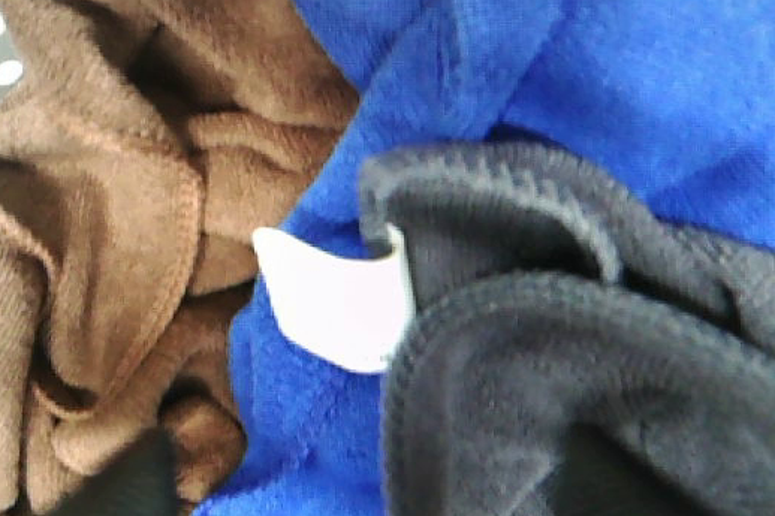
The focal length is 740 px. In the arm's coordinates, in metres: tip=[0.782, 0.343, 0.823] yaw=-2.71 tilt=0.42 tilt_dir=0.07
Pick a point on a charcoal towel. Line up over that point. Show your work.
Charcoal towel: pixel (608, 349)
Where the gripper would land: (367, 477)
Error right in the picture ≈ 0.035 m
Error up in the picture ≈ 0.023 m
Picture right, in the arm's axes = (cos(yaw), sin(yaw)) = (cos(-2.71), sin(-2.71)) = (-0.908, -0.418)
Picture up, in the arm's axes = (-sin(yaw), cos(yaw)) = (0.418, -0.908)
Move = error right × picture right + error up × picture up = 0.035 × (-0.908, -0.418) + 0.023 × (0.418, -0.908) = (-0.022, -0.036) m
Goal = tip + move = (0.782, 0.343) + (-0.022, -0.036) = (0.760, 0.307) m
Length of the move = √((-0.022)² + (-0.036)²) = 0.042 m
Lined up before the move (within 0.02 m)? 0.042 ≥ 0.02, so no
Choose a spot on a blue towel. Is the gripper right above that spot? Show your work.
Blue towel: pixel (608, 81)
Where the gripper would land: (367, 477)
Error right in the picture ≈ 0.031 m
Error up in the picture ≈ 0.063 m
Picture right, in the arm's axes = (cos(yaw), sin(yaw)) = (cos(-2.71), sin(-2.71)) = (-0.908, -0.418)
Picture up, in the arm's axes = (-sin(yaw), cos(yaw)) = (0.418, -0.908)
Move = error right × picture right + error up × picture up = 0.031 × (-0.908, -0.418) + 0.063 × (0.418, -0.908) = (-0.002, -0.070) m
Goal = tip + move = (0.782, 0.343) + (-0.002, -0.070) = (0.780, 0.273) m
Length of the move = √((-0.002)² + (-0.070)²) = 0.070 m
Lined up (within 0.02 m)? 0.070 ≥ 0.02, so no
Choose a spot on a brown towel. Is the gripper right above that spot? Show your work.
Brown towel: pixel (86, 229)
Where the gripper would land: (367, 477)
Error right in the picture ≈ -0.077 m
Error up in the picture ≈ 0.032 m
Picture right, in the arm's axes = (cos(yaw), sin(yaw)) = (cos(-2.71), sin(-2.71)) = (-0.908, -0.418)
Picture up, in the arm's axes = (-sin(yaw), cos(yaw)) = (0.418, -0.908)
Move = error right × picture right + error up × picture up = -0.077 × (-0.908, -0.418) + 0.032 × (0.418, -0.908) = (0.083, 0.003) m
Goal = tip + move = (0.782, 0.343) + (0.083, 0.003) = (0.865, 0.346) m
Length of the move = √(0.083² + 0.003²) = 0.083 m
Lined up (within 0.02 m)? 0.083 ≥ 0.02, so no
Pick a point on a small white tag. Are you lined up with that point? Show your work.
Small white tag: pixel (340, 296)
Where the gripper would land: (367, 477)
Error right in the picture ≈ -0.007 m
Error up in the picture ≈ 0.028 m
Picture right, in the arm's axes = (cos(yaw), sin(yaw)) = (cos(-2.71), sin(-2.71)) = (-0.908, -0.418)
Picture up, in the arm's axes = (-sin(yaw), cos(yaw)) = (0.418, -0.908)
Move = error right × picture right + error up × picture up = -0.007 × (-0.908, -0.418) + 0.028 × (0.418, -0.908) = (0.018, -0.022) m
Goal = tip + move = (0.782, 0.343) + (0.018, -0.022) = (0.800, 0.321) m
Length of the move = √(0.018² + (-0.022)²) = 0.028 m
Lined up (within 0.02 m)? 0.028 ≥ 0.02, so no
